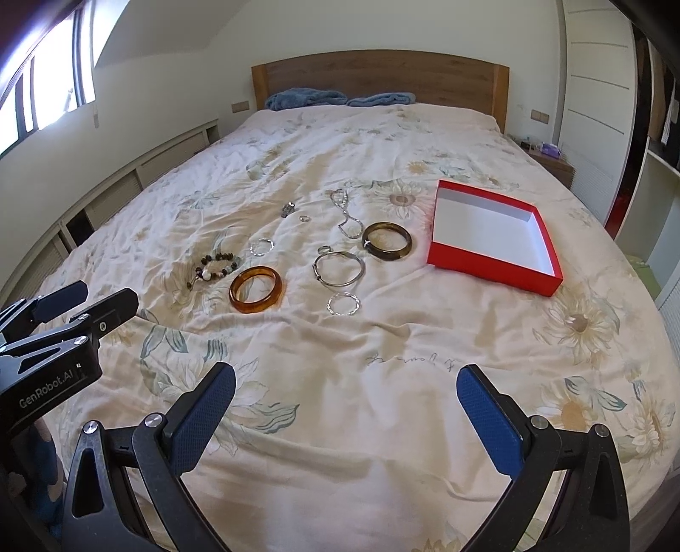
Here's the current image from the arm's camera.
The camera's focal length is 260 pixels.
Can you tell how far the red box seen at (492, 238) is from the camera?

0.384 metres

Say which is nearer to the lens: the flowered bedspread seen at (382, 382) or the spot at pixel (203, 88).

the flowered bedspread seen at (382, 382)

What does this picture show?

Bracelets and other pieces of jewelry are spread out on a bed next to an open, empty box, with black gripper jaws in the foreground.

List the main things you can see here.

bed, headboard, bangles, beaded bracelet, silver jewelry, red box, window, gripper jaws

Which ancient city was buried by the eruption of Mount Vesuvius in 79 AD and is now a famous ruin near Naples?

Pompeii

